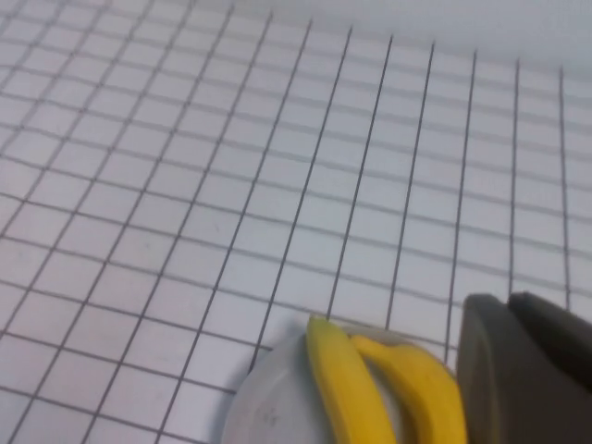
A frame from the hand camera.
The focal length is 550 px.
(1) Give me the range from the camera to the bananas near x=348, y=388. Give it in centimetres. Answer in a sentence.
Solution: From the lens, the bananas near x=348, y=388 is about 36.4 cm away.
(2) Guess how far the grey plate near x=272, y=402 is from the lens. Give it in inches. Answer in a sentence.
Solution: In camera coordinates, the grey plate near x=272, y=402 has a depth of 15.7 in.
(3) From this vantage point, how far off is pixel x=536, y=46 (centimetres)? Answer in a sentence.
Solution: The camera is separated from pixel x=536, y=46 by 60.7 cm.
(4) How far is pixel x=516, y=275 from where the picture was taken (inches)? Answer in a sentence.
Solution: The distance between the lens and pixel x=516, y=275 is 18.7 in.
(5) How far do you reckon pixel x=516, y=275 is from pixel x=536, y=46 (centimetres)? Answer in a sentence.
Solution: The distance from pixel x=516, y=275 to pixel x=536, y=46 is 28.2 cm.
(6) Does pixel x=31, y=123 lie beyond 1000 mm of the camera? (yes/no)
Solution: No
